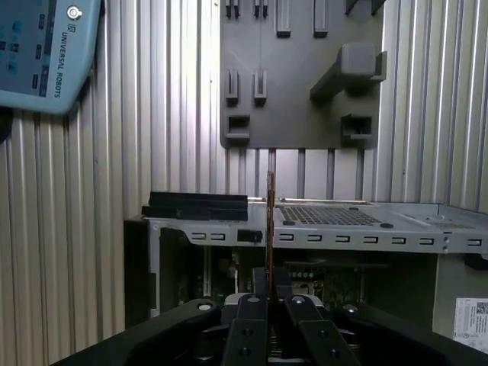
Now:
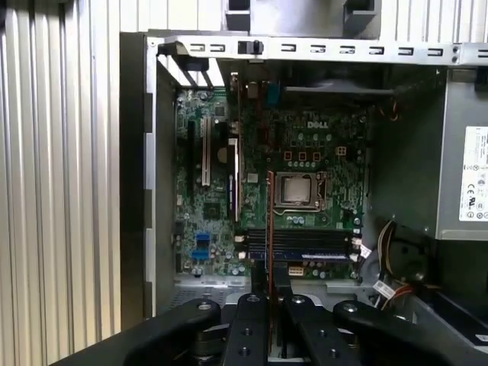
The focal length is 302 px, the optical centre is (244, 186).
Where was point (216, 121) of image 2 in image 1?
hidden
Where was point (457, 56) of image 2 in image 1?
[447, 245]
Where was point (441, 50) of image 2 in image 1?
[432, 240]
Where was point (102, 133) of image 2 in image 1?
[106, 236]
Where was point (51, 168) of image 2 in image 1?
[56, 267]
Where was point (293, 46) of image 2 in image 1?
[291, 236]
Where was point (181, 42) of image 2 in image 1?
[183, 231]
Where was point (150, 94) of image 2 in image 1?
[154, 273]
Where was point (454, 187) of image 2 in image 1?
hidden
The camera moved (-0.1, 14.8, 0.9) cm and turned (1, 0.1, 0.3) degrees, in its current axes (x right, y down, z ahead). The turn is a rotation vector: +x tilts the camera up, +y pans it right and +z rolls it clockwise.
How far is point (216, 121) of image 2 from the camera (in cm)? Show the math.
Same point in image 1: hidden, so can't triangulate
Estimated depth ~ 37.5 cm
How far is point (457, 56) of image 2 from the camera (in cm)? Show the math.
Same point in image 1: (447, 245)
Lens distortion: small
With the camera's turn undone = (447, 245) rotated by (-1, -0.1, -0.3) degrees = (447, 249)
Disparity in y = 249 - 56 = 193 px
Pixels from centre = 249 - 186 = 63 px
Depth = (focal length * move down - pixels from centre * move ahead) / disparity = (302 * 14.8 - 63 * 0.9) / 193 = (4469.6 - 56.7) / 193 = 4412.9 / 193 = 22.9 cm
